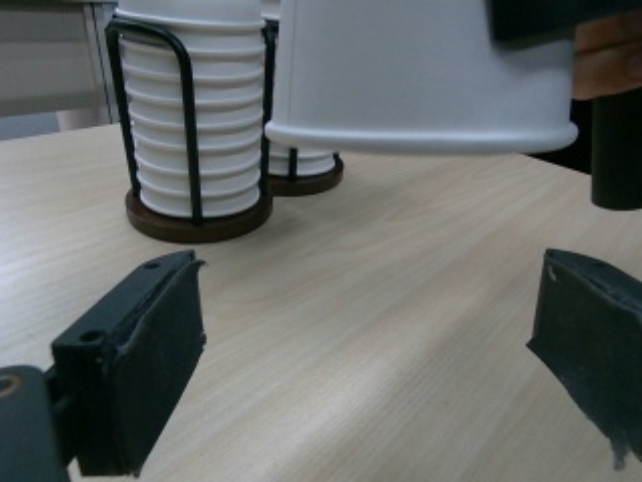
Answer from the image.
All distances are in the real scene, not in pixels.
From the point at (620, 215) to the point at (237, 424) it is 376 mm.
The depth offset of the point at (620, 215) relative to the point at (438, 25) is 293 mm.
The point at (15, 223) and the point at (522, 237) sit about 367 mm from each other.
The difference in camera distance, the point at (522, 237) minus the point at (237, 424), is 155 mm.
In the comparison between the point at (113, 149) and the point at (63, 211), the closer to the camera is the point at (63, 211).
